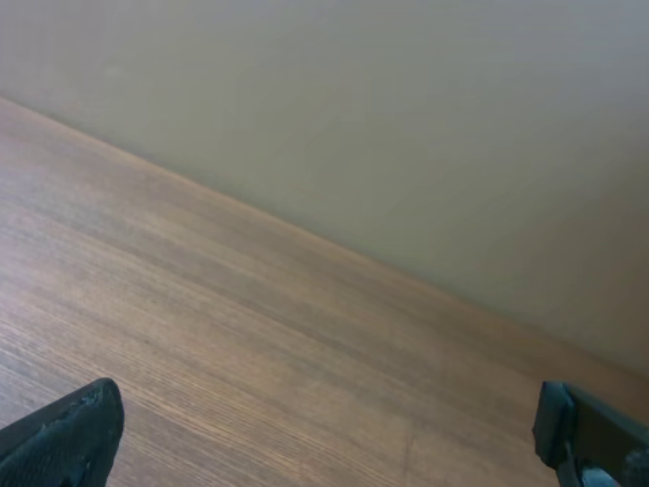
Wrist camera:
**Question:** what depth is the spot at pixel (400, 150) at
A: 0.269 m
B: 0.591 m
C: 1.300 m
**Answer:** B

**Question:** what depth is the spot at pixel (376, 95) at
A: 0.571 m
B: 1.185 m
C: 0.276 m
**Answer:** A

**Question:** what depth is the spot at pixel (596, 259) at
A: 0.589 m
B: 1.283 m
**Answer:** A

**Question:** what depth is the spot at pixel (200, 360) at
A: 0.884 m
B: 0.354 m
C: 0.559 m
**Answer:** B

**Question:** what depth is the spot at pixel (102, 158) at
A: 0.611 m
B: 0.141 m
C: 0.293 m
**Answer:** A

